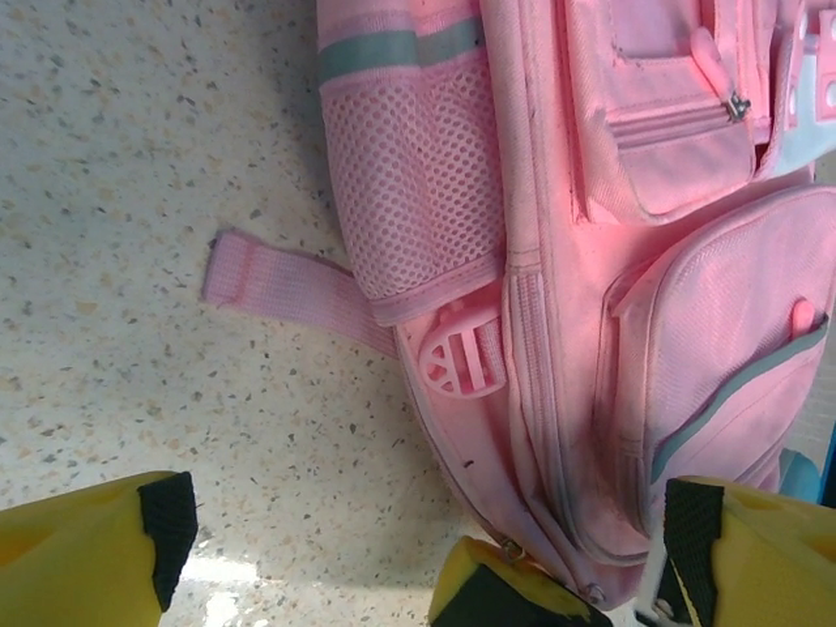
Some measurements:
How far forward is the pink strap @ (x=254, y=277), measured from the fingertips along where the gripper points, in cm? ~10 cm
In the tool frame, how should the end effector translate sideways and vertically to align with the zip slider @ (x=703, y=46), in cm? right by 11 cm, up by 8 cm
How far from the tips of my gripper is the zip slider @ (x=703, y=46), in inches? ~8 in
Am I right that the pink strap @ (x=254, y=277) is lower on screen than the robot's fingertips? no
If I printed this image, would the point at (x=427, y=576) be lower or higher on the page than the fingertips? lower
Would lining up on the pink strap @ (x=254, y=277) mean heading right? no
